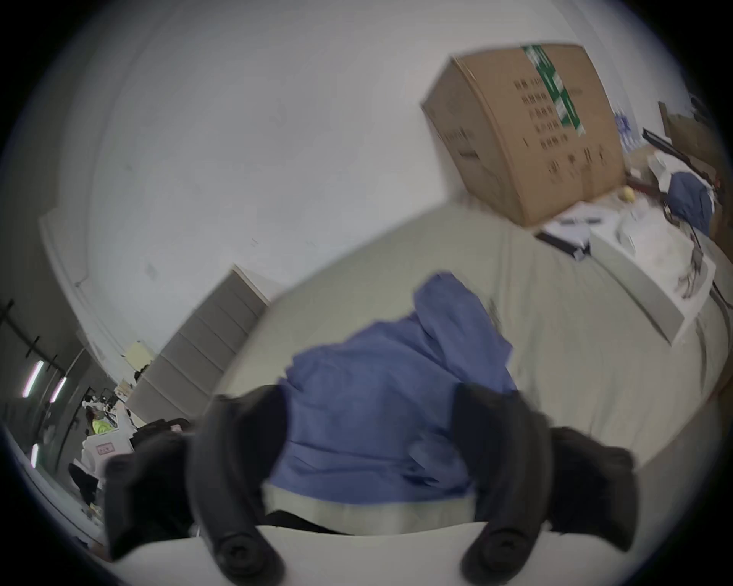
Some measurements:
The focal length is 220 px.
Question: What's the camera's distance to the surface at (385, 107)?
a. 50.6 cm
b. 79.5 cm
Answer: b. 79.5 cm

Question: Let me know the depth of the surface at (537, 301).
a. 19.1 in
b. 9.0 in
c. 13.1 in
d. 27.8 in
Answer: c. 13.1 in

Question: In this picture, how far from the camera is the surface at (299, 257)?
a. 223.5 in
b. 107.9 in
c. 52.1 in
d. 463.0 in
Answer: c. 52.1 in

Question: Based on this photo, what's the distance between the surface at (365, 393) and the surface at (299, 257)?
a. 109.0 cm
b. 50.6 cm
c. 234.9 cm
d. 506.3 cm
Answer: a. 109.0 cm

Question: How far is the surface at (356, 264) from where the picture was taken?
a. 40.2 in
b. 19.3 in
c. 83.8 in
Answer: a. 40.2 in

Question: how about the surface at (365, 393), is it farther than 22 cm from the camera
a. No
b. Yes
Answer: b. Yes

